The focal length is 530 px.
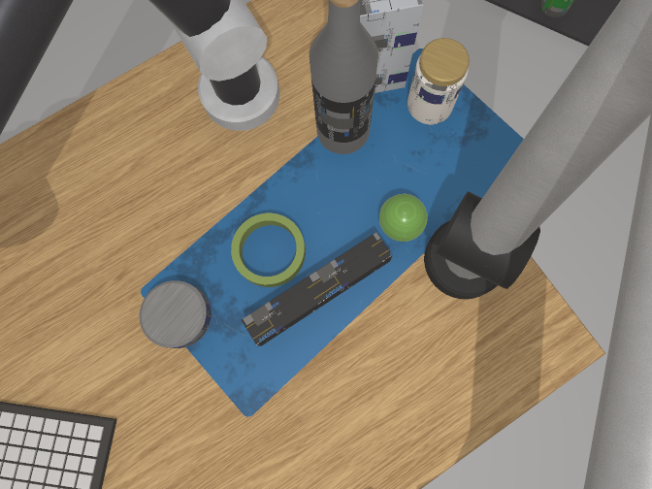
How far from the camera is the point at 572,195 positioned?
1.55 metres

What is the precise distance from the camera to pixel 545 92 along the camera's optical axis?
1624 mm

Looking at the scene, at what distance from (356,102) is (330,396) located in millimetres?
366

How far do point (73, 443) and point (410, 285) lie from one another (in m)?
0.47

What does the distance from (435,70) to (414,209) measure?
171 millimetres

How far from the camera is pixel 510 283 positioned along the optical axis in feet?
1.86

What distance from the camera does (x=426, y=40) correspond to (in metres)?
1.68

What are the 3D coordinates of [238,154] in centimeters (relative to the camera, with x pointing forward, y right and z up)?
(75.6, -12.5, 12.8)

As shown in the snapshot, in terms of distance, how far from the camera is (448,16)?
1695 mm

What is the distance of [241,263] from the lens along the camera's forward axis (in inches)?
27.34

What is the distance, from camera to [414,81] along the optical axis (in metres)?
0.69

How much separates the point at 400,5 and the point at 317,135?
21.8cm

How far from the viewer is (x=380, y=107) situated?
0.77 metres

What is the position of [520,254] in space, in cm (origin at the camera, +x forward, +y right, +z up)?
(55.0, 20.4, -1.0)

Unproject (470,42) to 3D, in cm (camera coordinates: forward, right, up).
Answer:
(167.1, 45.9, 64.4)

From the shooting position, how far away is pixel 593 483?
296 millimetres

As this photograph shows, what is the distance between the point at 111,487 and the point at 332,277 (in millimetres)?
378

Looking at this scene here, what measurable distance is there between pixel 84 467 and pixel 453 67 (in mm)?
664
